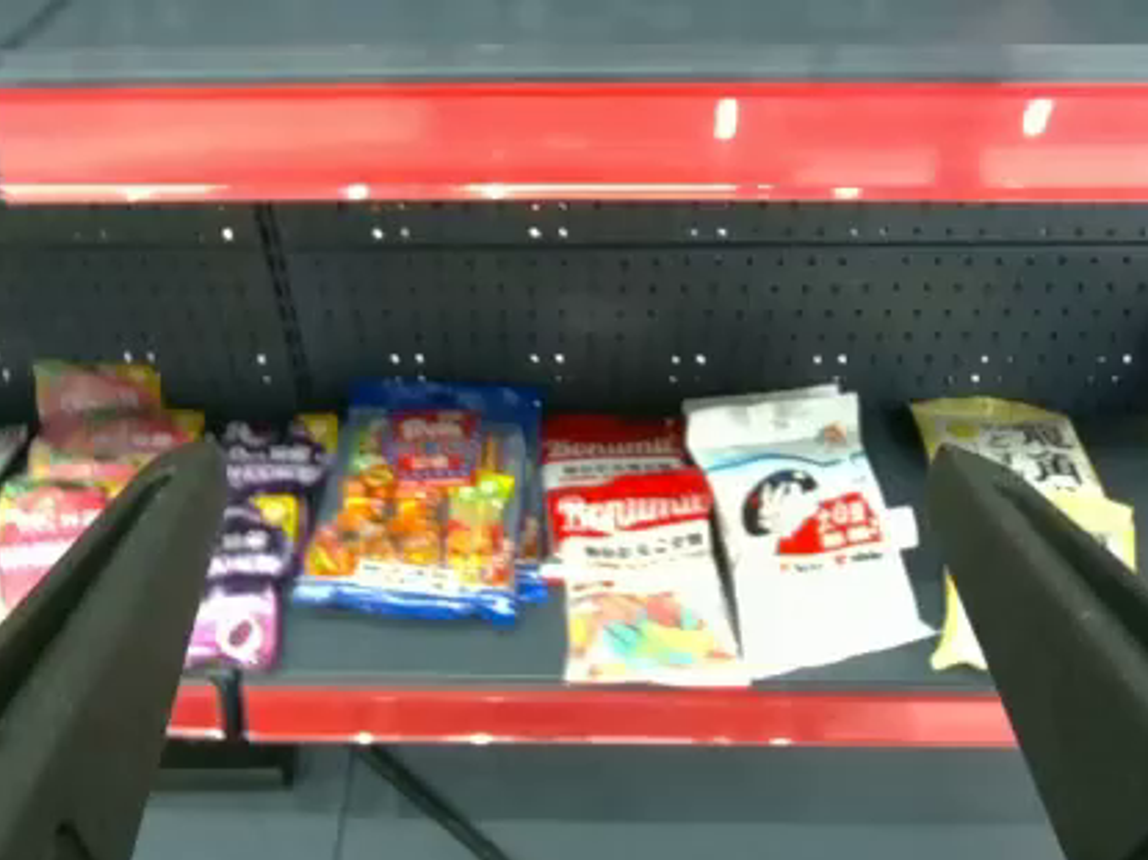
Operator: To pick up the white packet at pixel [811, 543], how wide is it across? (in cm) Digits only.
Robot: 12.4
